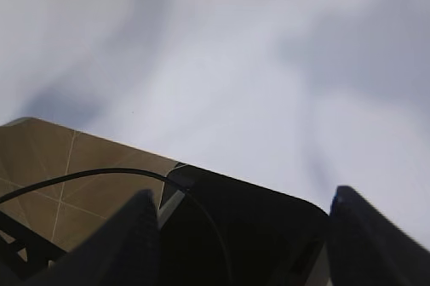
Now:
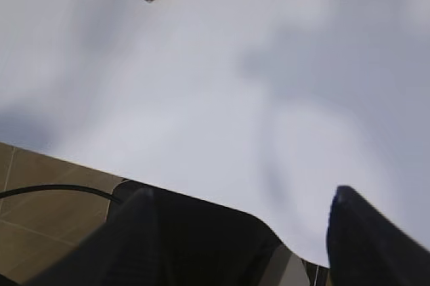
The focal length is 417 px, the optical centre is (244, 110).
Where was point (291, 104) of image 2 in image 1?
[351, 90]
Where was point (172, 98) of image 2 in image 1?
[229, 85]
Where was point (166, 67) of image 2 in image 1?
[222, 55]
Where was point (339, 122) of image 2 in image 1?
[403, 109]
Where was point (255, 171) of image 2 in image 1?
[313, 159]
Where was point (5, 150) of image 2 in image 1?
[66, 135]
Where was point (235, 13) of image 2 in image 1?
out of view
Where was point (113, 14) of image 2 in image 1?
[170, 2]
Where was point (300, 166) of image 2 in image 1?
[361, 154]
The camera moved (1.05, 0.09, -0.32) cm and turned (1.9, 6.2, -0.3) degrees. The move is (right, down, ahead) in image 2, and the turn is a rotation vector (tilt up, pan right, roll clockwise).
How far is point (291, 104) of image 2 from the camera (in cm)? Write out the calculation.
In image 1: (351, 90)
Lens distortion: small
Corrected for the turn = (351, 90) rotated by (-1.9, -6.2, 0.3) degrees = (304, 105)
Shift in x = 304 - 291 = 13 px
Pixels from centre = 304 - 244 = 60 px
Depth = (focal length × move right - pixels from centre × move ahead) / shift = (417 × 1.05 - 60 × (-0.32)) / 13 = (437.85 - (-19.2)) / 13 = 457.05 / 13 = 35.2 cm
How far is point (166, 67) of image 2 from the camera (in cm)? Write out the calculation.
In image 1: (222, 55)
Lens distortion: small
Corrected for the turn = (222, 55) rotated by (-1.9, -6.2, 0.3) degrees = (177, 68)
Shift in x = 177 - 166 = 11 px
Pixels from centre = 177 - 244 = -67 px
Depth = (focal length × move right - pixels from centre × move ahead) / shift = (417 × 1.05 - (-67) × (-0.32)) / 11 = (437.85 - 21.44) / 11 = 416.41 / 11 = 37.9 cm
